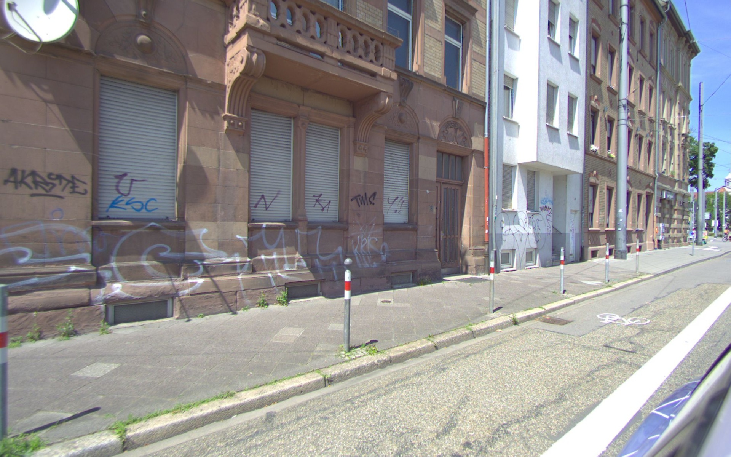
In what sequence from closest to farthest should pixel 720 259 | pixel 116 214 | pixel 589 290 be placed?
1. pixel 116 214
2. pixel 589 290
3. pixel 720 259

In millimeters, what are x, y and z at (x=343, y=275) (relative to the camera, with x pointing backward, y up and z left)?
(-7535, -980, 329)

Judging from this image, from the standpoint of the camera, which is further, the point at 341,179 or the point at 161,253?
the point at 341,179

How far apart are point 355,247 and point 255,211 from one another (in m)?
2.22

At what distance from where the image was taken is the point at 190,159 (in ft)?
18.9

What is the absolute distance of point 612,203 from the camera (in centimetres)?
1884

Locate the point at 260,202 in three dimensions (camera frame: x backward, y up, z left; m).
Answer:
(-6.79, 0.38, 1.80)

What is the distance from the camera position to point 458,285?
876 cm

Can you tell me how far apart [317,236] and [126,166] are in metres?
3.31

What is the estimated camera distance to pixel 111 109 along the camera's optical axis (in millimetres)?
5304

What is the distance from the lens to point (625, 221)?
17.0 metres

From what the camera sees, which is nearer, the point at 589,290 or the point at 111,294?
the point at 111,294

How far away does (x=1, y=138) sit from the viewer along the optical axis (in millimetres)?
4402

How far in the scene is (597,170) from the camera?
16891 millimetres

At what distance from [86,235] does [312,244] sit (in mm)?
3560

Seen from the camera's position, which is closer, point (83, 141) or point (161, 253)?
point (83, 141)

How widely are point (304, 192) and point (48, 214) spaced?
3.79m

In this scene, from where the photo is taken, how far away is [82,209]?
4.91 meters

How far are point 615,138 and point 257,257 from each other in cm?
1953

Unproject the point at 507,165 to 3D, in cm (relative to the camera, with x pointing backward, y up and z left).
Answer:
(-1220, 184, -474)

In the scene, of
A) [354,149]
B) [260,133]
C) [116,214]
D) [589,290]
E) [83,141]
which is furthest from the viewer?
[589,290]

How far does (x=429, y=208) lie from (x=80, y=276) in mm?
7135

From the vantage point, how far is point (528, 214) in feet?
42.1
